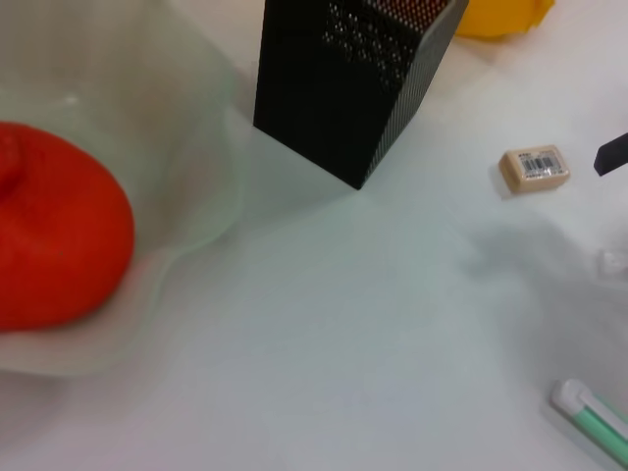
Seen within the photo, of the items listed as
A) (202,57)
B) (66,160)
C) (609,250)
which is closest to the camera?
(66,160)

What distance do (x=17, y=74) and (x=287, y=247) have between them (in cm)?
16.6

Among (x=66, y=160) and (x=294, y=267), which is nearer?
(x=66, y=160)

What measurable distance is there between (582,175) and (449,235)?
0.096 metres

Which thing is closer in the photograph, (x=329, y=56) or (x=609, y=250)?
(x=329, y=56)

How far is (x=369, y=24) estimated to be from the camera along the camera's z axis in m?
0.236

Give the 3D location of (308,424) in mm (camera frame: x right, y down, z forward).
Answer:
(1, 81, 261)

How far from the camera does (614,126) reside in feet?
1.218

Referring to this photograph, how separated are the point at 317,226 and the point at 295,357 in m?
0.070

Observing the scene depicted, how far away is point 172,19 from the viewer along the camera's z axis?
28.4 centimetres

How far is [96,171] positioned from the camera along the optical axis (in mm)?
257

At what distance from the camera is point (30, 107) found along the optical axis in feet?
1.022

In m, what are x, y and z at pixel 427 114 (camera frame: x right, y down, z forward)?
(0.071, -0.073, 0.353)

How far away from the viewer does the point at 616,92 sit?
15.19 inches

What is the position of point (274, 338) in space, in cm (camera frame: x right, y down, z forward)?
(-1.5, 4.7, 27.6)

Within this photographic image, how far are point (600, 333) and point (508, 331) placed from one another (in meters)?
0.048

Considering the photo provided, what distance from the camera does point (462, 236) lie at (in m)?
0.317

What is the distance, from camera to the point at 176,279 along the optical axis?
11.12 inches

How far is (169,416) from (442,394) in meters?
0.122

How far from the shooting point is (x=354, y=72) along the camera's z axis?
258 mm

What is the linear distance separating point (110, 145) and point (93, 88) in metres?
0.032

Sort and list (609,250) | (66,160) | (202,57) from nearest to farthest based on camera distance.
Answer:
1. (66,160)
2. (202,57)
3. (609,250)

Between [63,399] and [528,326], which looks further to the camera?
[528,326]
